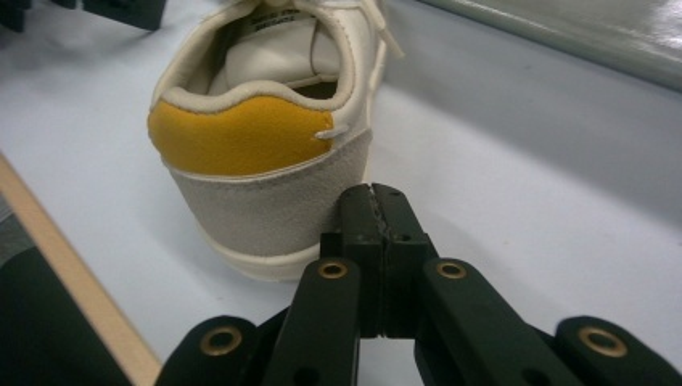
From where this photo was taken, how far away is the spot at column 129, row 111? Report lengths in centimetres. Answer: Estimated at 18.0 centimetres.
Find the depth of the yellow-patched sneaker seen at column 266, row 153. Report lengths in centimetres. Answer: Looks like 7.7 centimetres.
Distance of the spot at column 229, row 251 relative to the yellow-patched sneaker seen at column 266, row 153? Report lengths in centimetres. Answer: Somewhere around 3.5 centimetres.
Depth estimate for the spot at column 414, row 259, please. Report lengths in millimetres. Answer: Roughly 74 millimetres from the viewpoint.
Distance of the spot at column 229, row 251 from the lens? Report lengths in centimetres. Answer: Roughly 9.7 centimetres from the viewpoint.
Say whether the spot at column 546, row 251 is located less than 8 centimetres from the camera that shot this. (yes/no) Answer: no
